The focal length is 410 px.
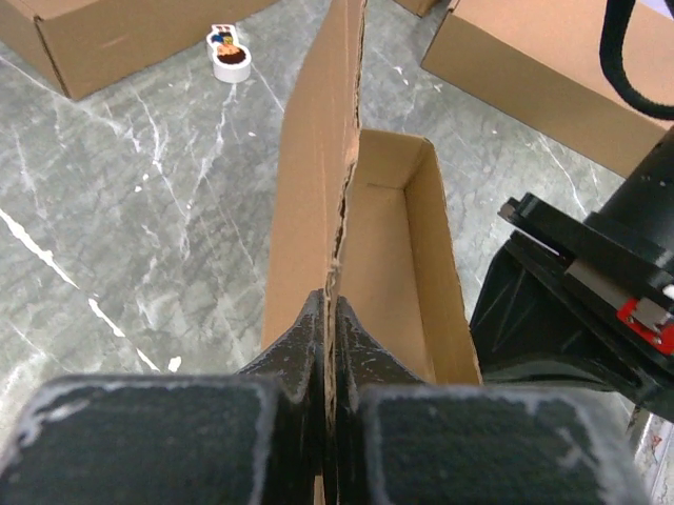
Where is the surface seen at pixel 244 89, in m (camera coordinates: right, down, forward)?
(-0.074, -0.135, 0.334)

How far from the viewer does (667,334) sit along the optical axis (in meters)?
0.128

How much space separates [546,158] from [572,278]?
0.886 feet

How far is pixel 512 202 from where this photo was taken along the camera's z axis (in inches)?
7.16

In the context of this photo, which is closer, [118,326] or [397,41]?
[118,326]

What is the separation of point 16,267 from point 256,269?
0.139 m

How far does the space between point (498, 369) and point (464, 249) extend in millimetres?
140

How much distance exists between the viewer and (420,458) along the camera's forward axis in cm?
3.5

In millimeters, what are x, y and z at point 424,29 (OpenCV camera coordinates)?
(92, -234, 424)

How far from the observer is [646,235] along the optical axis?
146 mm

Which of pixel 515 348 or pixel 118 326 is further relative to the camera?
pixel 118 326

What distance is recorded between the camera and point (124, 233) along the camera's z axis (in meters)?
0.262

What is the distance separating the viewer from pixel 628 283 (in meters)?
0.139

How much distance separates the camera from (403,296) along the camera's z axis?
0.305 metres

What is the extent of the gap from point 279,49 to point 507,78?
0.205 m

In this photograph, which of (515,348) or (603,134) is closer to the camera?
(515,348)

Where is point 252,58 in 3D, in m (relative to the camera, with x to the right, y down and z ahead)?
(-0.072, -0.169, 0.351)

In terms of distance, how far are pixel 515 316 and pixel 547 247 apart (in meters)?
0.034

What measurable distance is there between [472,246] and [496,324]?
13.2 cm

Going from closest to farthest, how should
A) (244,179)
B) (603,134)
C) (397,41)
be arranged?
(244,179) < (603,134) < (397,41)

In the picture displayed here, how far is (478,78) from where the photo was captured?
1.247 ft

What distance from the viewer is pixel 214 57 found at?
1.053 feet

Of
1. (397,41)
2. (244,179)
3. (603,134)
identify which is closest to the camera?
(244,179)
